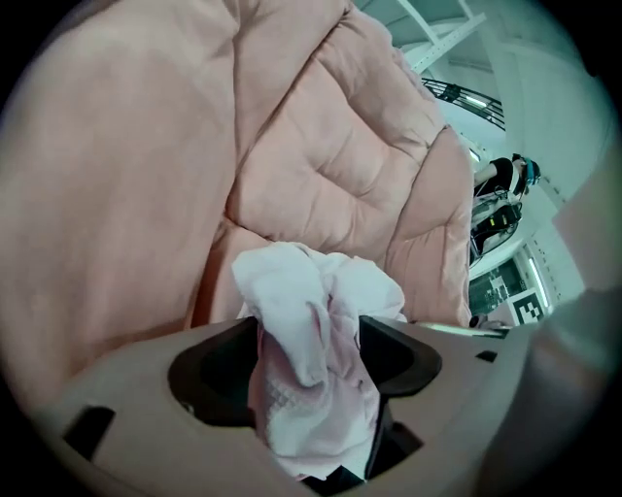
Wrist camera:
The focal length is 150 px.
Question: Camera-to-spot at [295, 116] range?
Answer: 168 millimeters

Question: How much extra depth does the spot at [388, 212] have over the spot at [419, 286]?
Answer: 44 millimeters

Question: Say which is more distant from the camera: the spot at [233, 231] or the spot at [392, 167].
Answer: the spot at [392, 167]

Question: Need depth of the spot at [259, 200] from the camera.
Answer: 188 millimeters

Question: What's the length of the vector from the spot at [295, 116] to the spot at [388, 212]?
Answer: 255 millimeters

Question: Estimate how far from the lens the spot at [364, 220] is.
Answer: 293 millimeters

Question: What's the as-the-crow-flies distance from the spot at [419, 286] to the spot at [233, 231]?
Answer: 342 millimeters

